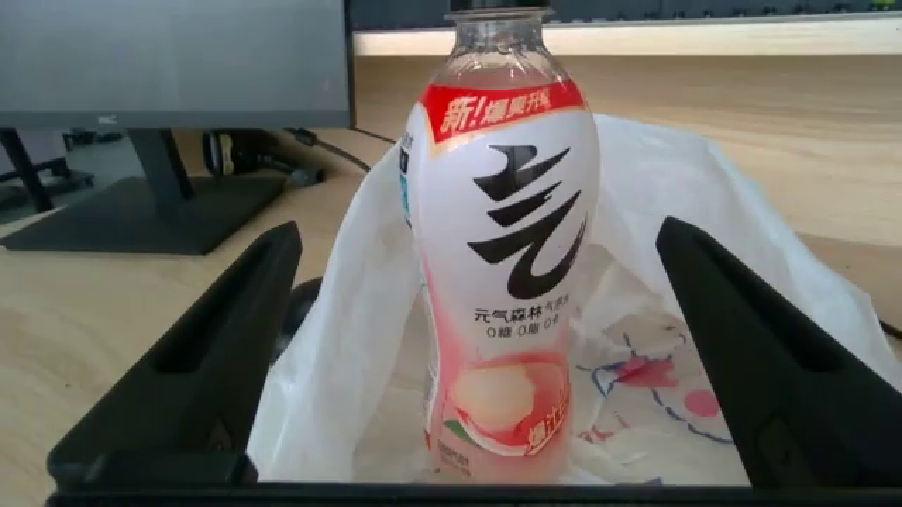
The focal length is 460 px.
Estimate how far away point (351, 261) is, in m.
0.218
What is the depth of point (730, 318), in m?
0.090
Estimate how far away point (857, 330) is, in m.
0.203
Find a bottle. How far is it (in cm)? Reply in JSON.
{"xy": [499, 145], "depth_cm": 12.7}
